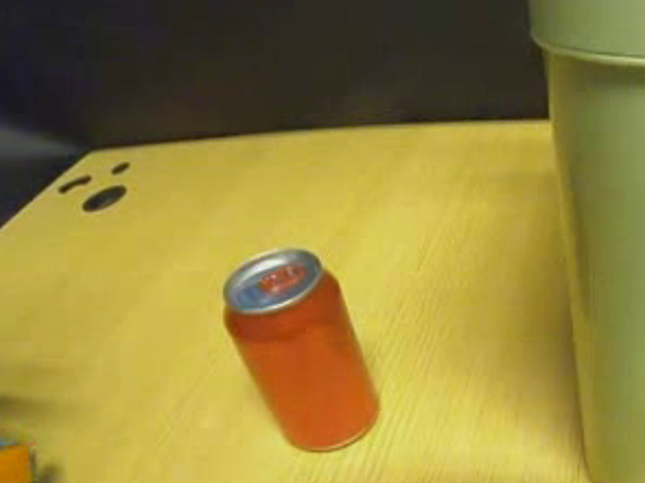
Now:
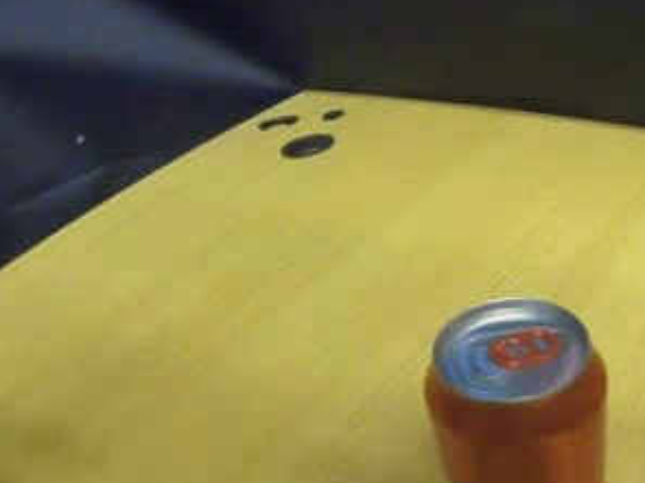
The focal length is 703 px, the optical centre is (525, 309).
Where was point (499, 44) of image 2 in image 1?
[242, 80]
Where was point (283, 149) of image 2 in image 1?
[83, 206]
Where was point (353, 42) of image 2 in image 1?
[124, 101]
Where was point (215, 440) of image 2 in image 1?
[94, 428]
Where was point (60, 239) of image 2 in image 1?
out of view
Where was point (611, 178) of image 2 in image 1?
[352, 172]
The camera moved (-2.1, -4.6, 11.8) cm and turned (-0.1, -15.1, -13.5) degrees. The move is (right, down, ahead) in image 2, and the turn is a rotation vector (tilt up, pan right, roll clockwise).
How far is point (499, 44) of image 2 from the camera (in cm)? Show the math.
Same point in image 1: (242, 80)
Lens distortion: too large to triangulate
Depth ≈ 57.6 cm
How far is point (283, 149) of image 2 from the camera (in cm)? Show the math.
Same point in image 1: (83, 206)
Lens distortion: too large to triangulate
Depth ≈ 65.2 cm
